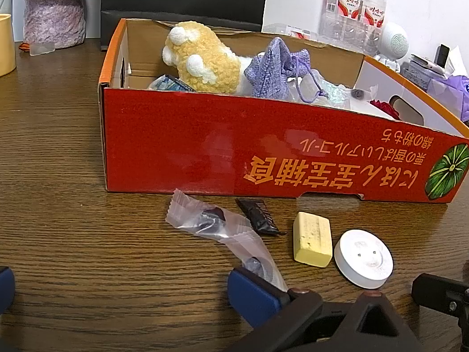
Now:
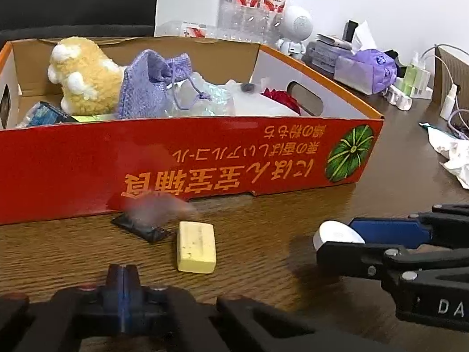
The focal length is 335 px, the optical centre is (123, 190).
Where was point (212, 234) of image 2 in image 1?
[328, 228]
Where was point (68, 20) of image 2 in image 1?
[177, 9]
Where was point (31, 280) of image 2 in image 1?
[147, 250]
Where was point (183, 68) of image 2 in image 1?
[305, 63]
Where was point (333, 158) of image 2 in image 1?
[434, 174]
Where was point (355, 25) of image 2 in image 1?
[447, 49]
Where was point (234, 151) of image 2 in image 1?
[354, 149]
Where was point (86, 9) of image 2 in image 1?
[196, 0]
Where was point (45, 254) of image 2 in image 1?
[162, 227]
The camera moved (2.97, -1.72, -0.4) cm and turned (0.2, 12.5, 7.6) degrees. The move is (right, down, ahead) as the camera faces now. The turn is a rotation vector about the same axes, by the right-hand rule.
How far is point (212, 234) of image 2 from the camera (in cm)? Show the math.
Same point in image 1: (328, 228)
Lens distortion: too large to triangulate
Depth by eye ≈ 19.5 cm
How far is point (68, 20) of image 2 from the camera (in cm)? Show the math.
Same point in image 1: (177, 9)
Lens distortion: too large to triangulate
Depth by eye ≈ 45.3 cm
